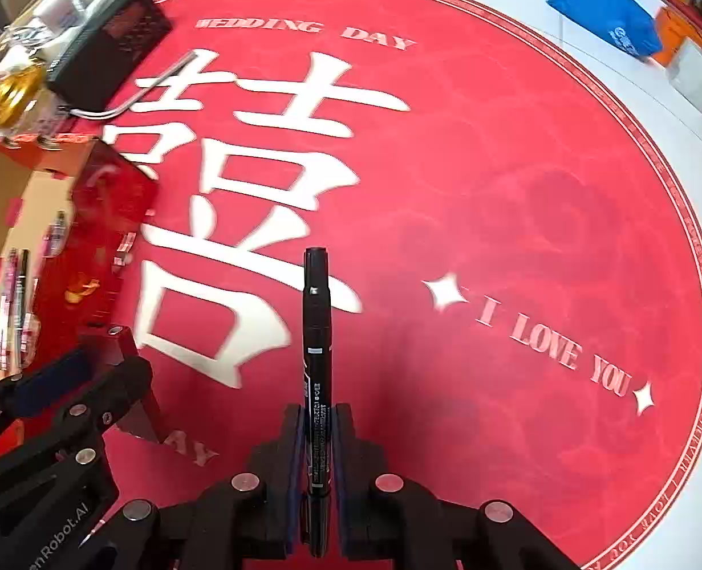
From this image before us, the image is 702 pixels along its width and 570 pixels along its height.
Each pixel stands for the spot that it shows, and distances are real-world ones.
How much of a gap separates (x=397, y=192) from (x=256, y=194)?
4.03 inches

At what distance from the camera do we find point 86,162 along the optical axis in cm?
17.6

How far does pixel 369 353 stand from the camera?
22.3 cm

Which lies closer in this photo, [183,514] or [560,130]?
[183,514]

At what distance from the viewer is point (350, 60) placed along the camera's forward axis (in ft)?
0.888

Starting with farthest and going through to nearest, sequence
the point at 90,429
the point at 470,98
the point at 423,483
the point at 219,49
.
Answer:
1. the point at 219,49
2. the point at 470,98
3. the point at 423,483
4. the point at 90,429

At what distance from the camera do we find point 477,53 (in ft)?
0.870

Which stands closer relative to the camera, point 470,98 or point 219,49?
point 470,98

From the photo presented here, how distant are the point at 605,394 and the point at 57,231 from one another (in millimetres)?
506

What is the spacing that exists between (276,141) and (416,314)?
17.0 cm

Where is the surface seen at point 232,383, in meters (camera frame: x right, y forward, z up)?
(-0.081, 0.226, -0.068)

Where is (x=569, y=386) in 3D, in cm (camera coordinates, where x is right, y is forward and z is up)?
(15.7, 20.8, -6.6)

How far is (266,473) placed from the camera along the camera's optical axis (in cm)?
7.7

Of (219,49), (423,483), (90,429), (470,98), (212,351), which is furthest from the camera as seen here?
(219,49)

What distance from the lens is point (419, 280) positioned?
0.229 meters

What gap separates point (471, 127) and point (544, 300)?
5.62 inches

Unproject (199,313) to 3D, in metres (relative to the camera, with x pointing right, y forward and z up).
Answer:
(-0.109, 0.237, -0.019)

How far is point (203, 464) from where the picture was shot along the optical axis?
0.216m

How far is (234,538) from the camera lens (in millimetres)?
53

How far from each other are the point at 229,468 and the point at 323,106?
0.288 meters

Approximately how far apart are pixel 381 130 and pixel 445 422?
0.215m

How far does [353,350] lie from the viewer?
224 mm

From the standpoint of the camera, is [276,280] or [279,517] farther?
[276,280]
